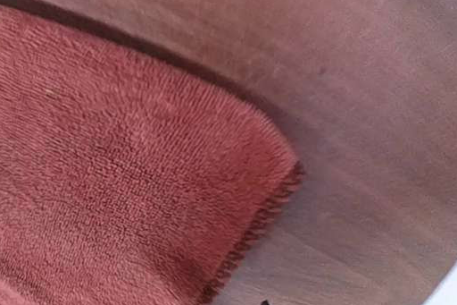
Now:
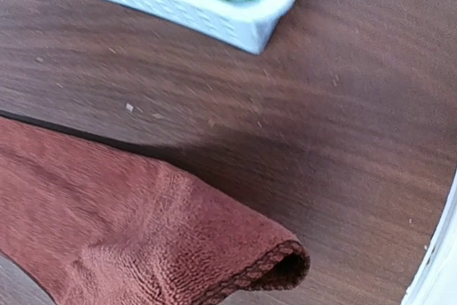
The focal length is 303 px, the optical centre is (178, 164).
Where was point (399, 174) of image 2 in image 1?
out of view
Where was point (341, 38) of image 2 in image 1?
out of view
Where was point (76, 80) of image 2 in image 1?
out of view
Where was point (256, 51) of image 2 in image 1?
out of view
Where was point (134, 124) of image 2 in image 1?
out of view
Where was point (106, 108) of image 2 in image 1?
out of view
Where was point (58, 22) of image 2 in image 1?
out of view
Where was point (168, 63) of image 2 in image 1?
out of view
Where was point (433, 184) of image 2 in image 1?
out of view
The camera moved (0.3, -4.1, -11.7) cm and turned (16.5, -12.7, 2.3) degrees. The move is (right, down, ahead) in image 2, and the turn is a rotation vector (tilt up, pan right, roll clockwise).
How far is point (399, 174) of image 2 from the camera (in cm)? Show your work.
Same point in image 1: out of view, so can't triangulate
Depth by eye ≈ 16.9 cm
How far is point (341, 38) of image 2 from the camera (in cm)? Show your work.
Same point in image 1: out of view, so can't triangulate
Depth by eye ≈ 17.3 cm
